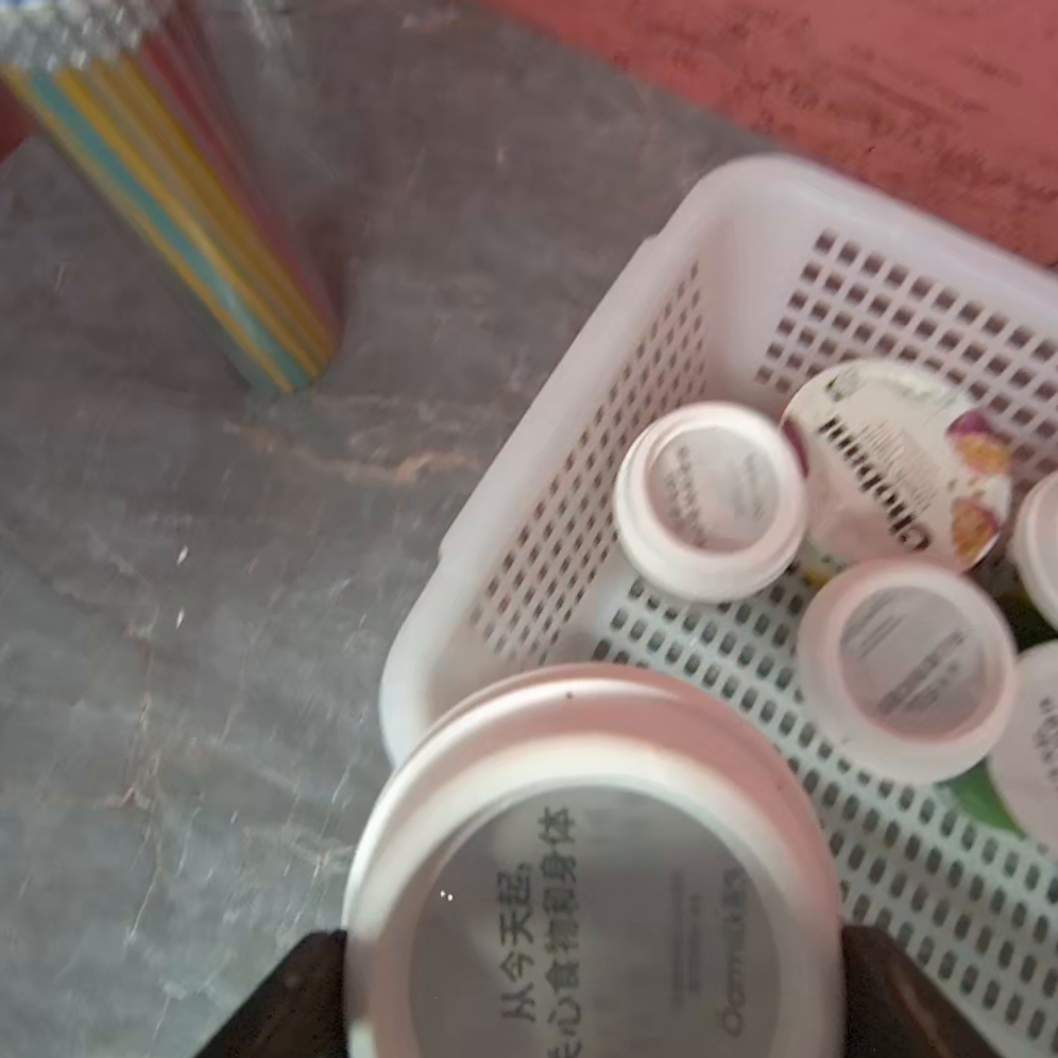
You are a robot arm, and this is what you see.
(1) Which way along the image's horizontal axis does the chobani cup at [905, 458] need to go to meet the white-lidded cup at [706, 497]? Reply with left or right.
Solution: left
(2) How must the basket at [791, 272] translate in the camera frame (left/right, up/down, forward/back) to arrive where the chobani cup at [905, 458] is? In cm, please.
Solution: right 4cm / down 8cm / back 1cm
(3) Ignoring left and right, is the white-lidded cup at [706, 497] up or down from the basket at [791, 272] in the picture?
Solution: down
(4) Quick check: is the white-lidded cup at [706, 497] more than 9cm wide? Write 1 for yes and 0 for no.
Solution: 0
